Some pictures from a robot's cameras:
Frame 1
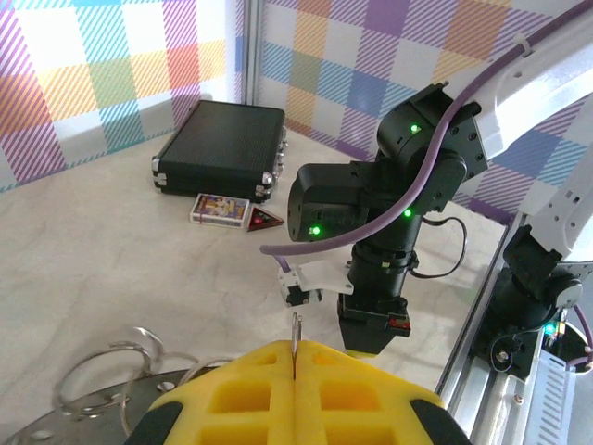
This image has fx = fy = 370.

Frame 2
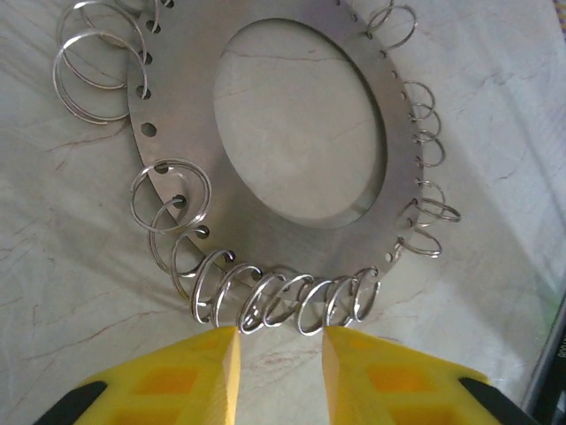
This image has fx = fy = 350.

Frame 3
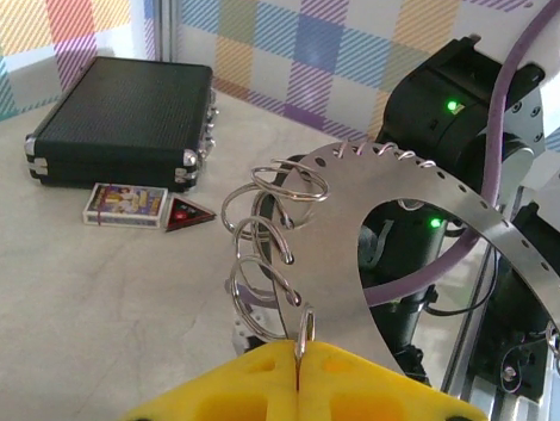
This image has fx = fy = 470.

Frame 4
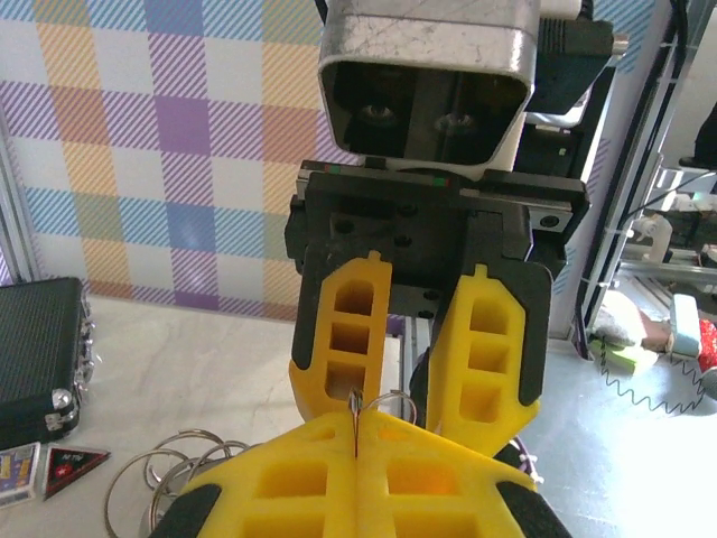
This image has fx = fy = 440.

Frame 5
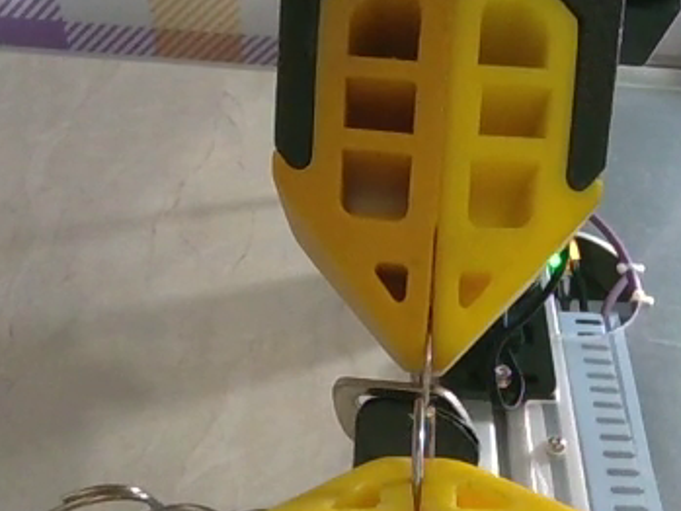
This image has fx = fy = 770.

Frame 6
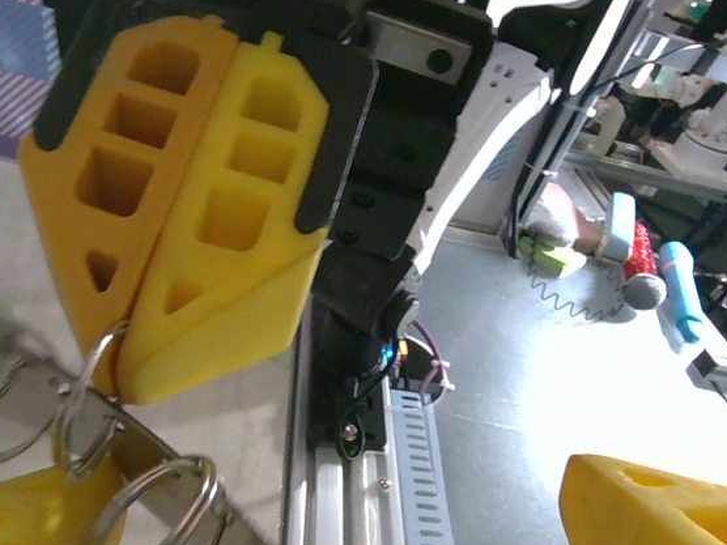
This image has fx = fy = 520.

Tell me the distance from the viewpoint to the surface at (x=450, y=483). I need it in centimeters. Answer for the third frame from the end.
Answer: 6.9 centimetres
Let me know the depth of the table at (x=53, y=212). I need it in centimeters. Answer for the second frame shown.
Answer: 9.0 centimetres
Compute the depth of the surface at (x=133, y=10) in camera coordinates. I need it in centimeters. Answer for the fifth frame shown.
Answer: 75.6 centimetres
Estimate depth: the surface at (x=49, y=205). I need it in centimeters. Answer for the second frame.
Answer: 8.9 centimetres
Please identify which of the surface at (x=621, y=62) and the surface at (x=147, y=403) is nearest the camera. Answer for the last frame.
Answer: The surface at (x=147, y=403)
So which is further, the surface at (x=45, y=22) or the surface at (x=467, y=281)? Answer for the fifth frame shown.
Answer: The surface at (x=45, y=22)
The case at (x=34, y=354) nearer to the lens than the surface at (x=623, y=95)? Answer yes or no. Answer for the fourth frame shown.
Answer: Yes
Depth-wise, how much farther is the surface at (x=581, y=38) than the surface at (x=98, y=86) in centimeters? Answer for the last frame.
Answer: 32.2 centimetres
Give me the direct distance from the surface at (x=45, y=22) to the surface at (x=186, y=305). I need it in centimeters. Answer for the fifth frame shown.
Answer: 42.4 centimetres
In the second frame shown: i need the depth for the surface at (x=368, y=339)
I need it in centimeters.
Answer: 8.1 centimetres
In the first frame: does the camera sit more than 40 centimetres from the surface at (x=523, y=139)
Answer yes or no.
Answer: Yes
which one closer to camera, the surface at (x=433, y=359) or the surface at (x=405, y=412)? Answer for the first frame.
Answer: The surface at (x=405, y=412)
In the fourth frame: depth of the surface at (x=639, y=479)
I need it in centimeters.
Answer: 50.6 centimetres
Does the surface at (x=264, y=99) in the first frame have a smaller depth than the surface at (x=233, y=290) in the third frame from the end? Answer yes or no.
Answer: No
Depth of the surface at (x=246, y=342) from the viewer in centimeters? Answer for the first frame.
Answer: 44.5 centimetres
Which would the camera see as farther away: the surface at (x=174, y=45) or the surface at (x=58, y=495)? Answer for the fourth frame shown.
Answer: The surface at (x=174, y=45)
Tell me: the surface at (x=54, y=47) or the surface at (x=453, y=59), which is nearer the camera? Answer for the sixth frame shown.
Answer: The surface at (x=453, y=59)
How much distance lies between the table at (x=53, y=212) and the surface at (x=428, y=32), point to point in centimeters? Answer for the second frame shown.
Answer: 21.8 centimetres
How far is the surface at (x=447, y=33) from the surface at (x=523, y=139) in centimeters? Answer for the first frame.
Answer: 24.8 centimetres
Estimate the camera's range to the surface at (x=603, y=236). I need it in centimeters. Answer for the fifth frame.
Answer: 55.1 centimetres
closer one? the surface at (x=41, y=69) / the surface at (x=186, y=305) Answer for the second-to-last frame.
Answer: The surface at (x=186, y=305)
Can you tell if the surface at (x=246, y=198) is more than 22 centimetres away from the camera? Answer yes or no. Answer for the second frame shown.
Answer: No
